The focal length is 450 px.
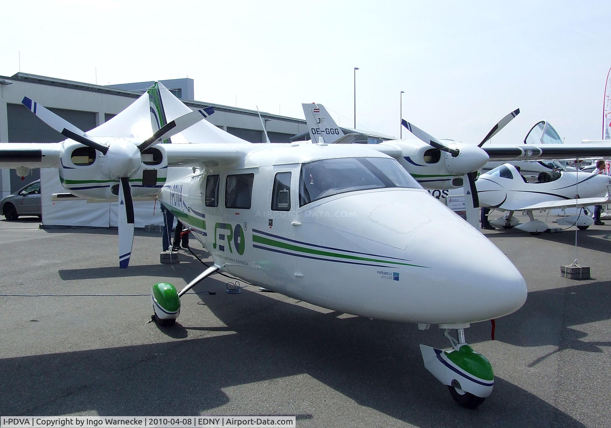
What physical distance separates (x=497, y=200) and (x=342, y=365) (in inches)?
541

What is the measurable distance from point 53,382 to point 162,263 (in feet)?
22.9

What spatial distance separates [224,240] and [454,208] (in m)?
13.5

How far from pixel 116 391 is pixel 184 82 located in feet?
162

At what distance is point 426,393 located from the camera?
4594 mm

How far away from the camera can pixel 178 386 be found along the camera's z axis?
4855 mm

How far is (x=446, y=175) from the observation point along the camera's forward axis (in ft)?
26.6

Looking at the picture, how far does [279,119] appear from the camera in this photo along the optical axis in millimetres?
41938

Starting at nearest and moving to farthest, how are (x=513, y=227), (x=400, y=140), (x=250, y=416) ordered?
(x=250, y=416)
(x=400, y=140)
(x=513, y=227)

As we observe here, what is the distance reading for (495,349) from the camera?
19.3 ft

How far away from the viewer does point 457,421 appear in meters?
4.03

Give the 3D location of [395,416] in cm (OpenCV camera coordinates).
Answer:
(82, 185, 414)

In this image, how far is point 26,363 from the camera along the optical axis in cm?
550

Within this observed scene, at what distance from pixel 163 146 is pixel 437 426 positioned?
5.03 m

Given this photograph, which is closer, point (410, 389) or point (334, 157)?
point (410, 389)

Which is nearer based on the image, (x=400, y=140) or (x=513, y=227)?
(x=400, y=140)

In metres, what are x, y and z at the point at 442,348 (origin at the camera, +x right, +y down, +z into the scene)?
(1.78, 1.75, 5.89)

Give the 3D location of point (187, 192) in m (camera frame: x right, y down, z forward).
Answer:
(-2.21, -0.40, 8.52)

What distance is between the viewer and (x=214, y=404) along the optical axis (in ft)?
14.5

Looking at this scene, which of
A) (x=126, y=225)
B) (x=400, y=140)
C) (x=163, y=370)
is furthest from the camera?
(x=400, y=140)

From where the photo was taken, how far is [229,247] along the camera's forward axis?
688cm

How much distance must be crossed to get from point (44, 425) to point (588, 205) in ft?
53.1
